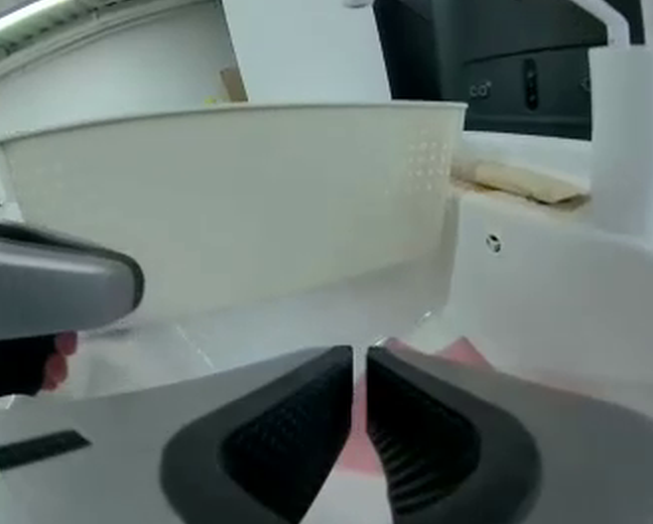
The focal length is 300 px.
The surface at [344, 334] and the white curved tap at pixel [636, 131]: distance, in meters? Roughly 0.286 meters in a straight line.
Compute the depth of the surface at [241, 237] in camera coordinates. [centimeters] Depth: 19.5 centimeters.
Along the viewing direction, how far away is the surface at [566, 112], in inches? The camera is 13.6 inches from the surface at [566, 112].
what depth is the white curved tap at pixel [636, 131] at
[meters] Approximately 0.102 meters.
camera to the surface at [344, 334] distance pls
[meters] Looks like 0.303 meters.
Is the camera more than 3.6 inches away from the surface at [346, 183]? yes
